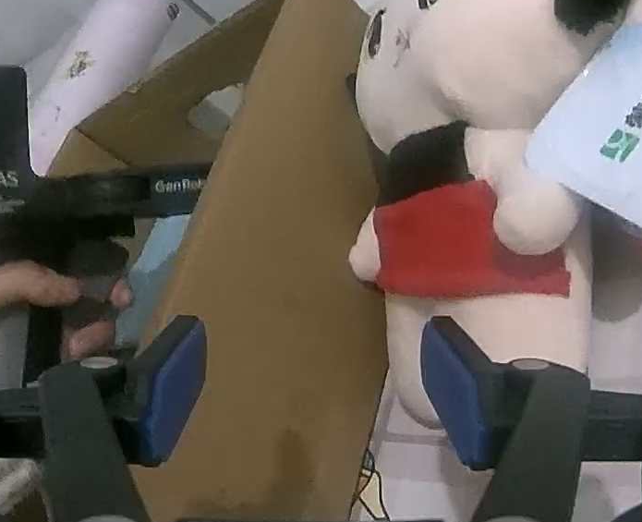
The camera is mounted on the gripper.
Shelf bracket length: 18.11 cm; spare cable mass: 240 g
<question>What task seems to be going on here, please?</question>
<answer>Handling a plush toy, perhaps packing or unpacking</answer>
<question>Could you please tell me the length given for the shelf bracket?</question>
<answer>18.11 cm</answer>
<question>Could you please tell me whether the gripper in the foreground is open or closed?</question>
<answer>The gripper is open, with a gap between its two jaws.</answer>
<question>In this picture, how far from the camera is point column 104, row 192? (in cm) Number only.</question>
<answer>31.0</answer>
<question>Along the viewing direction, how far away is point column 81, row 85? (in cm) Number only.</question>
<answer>96.6</answer>
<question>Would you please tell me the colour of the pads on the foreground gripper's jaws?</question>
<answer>Dark blue</answer>
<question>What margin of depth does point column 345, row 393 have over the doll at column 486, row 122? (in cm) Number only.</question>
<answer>7.3</answer>
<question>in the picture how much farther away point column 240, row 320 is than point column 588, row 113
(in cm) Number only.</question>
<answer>6.8</answer>
